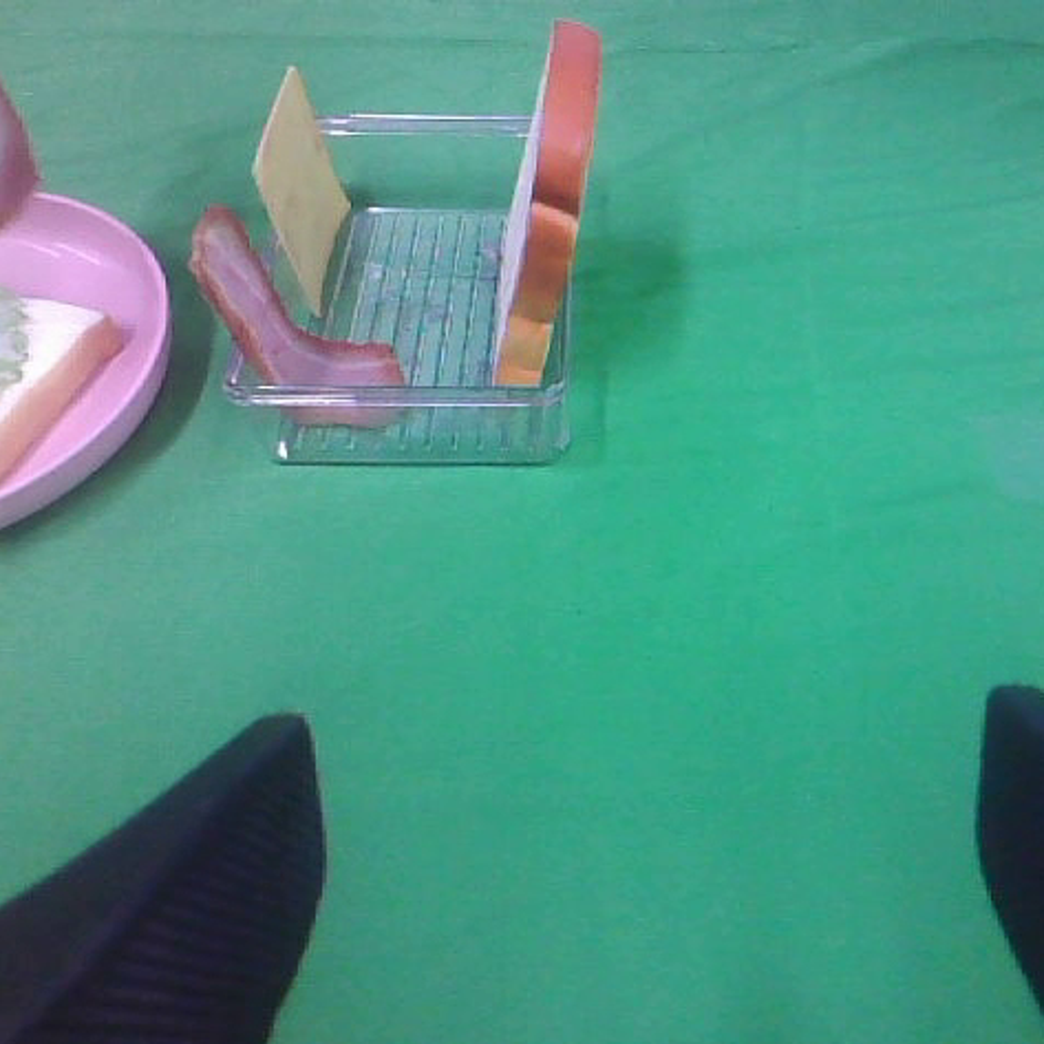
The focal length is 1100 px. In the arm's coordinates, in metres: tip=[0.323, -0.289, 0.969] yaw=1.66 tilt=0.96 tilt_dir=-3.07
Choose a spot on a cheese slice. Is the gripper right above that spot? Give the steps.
Cheese slice: at (71, 341)
Where the gripper would land: below the image
Error right in the image: about -0.224 m
Error up in the image: about 0.279 m
Image right, in the arm's axes = (cos(yaw), sin(yaw)) = (cos(1.66), sin(1.66)) = (-0.089, 0.996)
Image up, in the arm's axes = (-sin(yaw), cos(yaw)) = (-0.996, -0.089)
Move = error right * image right + error up * image up = -0.224 * (-0.089, 0.996) + 0.279 * (-0.996, -0.089) = (-0.258, -0.248) m
New position = tip + move = (0.323, -0.289) + (-0.258, -0.248) = (0.065, -0.537) m
Distance to move = sqrt((-0.258)^2 + (-0.248)^2) = 0.358 m
Lined up (within 0.02 m)? 0.358 >= 0.02, so no
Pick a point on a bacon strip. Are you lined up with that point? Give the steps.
Bacon strip: at (288, 354)
Where the gripper would land: below the image
Error right in the image: about -0.132 m
Error up in the image: about 0.269 m
Image right, in the arm's axes = (cos(yaw), sin(yaw)) = (cos(1.66), sin(1.66)) = (-0.089, 0.996)
Image up, in the arm's axes = (-sin(yaw), cos(yaw)) = (-0.996, -0.089)
Move = error right * image right + error up * image up = -0.132 * (-0.089, 0.996) + 0.269 * (-0.996, -0.089) = (-0.256, -0.155) m
New position = tip + move = (0.323, -0.289) + (-0.256, -0.155) = (0.067, -0.444) m
Distance to move = sqrt((-0.256)^2 + (-0.155)^2) = 0.299 m
Lined up (within 0.02 m)? 0.299 >= 0.02, so no
